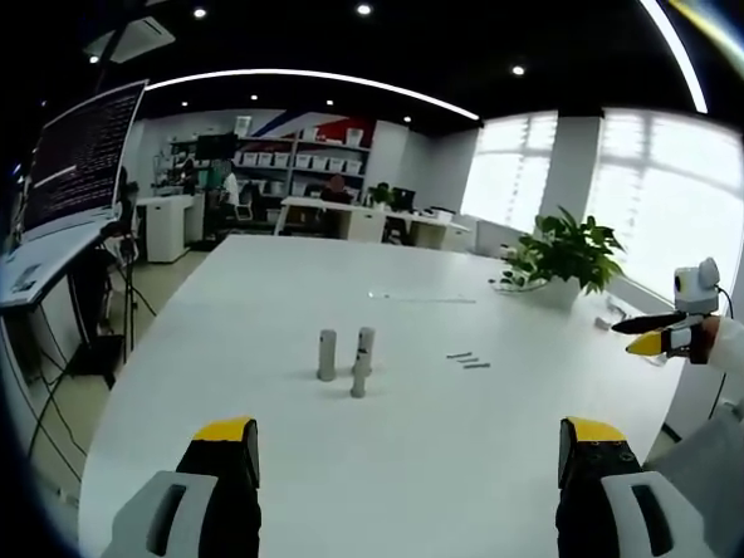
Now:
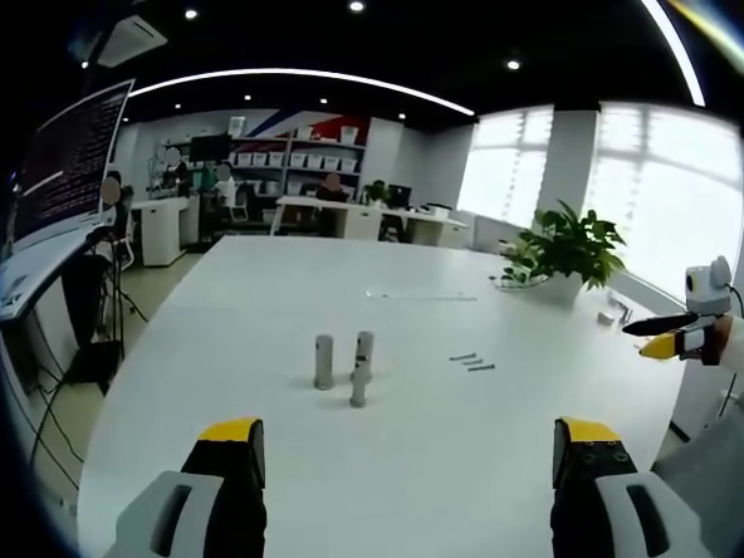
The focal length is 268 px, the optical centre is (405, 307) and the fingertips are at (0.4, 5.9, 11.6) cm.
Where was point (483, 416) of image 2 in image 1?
[478, 411]
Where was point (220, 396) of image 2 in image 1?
[225, 388]
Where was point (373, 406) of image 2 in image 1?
[374, 398]
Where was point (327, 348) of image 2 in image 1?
[330, 342]
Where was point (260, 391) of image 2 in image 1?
[263, 385]
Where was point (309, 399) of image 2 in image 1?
[311, 390]
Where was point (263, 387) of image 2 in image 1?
[266, 381]
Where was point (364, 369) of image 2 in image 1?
[365, 363]
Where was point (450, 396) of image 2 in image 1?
[447, 391]
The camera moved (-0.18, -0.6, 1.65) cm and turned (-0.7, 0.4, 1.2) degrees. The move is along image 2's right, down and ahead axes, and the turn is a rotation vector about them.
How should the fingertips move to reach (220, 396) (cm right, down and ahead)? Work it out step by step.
Match in image 1: (225, 388)
Lens distortion: too large to triangulate
Depth by eye: about 23.7 cm
Right of the camera: about -20.9 cm
Down from the camera: about 10.1 cm
From the fingertips = (right, down, depth) - fingertips = (-20.9, 10.1, 23.7) - (0.4, 5.9, 11.6) = (-21.3, 4.2, 12.1) cm
If I closed now, would that point be between the fingertips? no
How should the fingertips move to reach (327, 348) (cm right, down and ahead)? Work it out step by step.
Match in image 1: (330, 342)
Lens distortion: small
With the camera's turn undone = (330, 342) rotated by (0.7, -0.4, -1.2) degrees = (329, 340)
Disparity in y = 340 - 348 = -8 px, too small to triangulate
Depth by eye: about 28.1 cm
Right of the camera: about -8.5 cm
Down from the camera: about 4.6 cm
From the fingertips = (right, down, depth) - fingertips = (-8.5, 4.6, 28.1) - (0.4, 5.9, 11.6) = (-8.9, -1.3, 16.5) cm
If I closed now, would that point be between the fingertips? no
